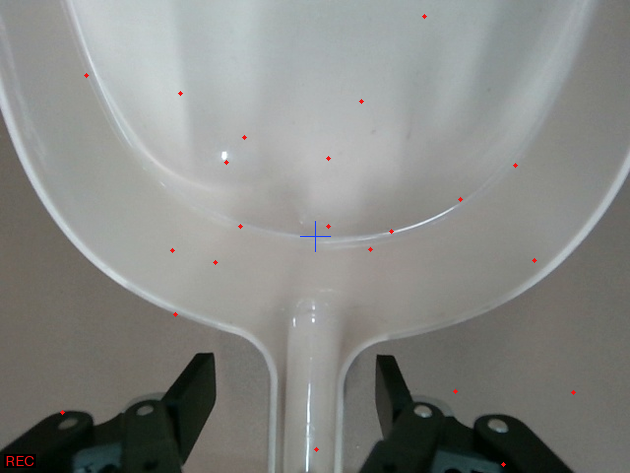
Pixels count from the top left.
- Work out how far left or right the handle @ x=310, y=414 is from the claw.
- 0.7 cm right
